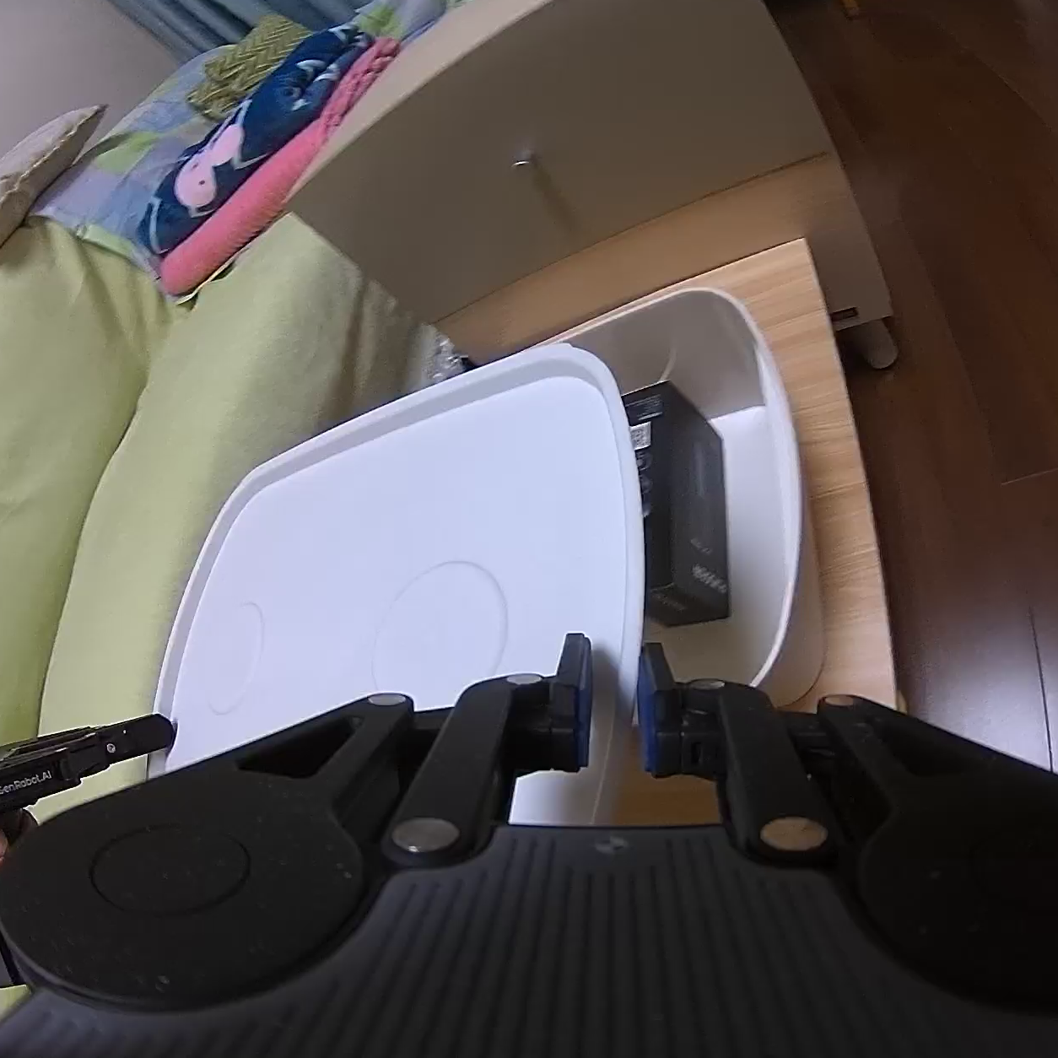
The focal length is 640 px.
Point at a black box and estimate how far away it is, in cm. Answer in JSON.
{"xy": [688, 502], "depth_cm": 35.9}
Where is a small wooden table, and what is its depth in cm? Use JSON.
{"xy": [852, 502], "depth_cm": 36.0}
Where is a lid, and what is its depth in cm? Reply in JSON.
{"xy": [422, 536], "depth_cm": 20.6}
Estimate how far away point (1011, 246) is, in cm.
58.2
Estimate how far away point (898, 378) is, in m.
0.60
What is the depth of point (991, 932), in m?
0.04
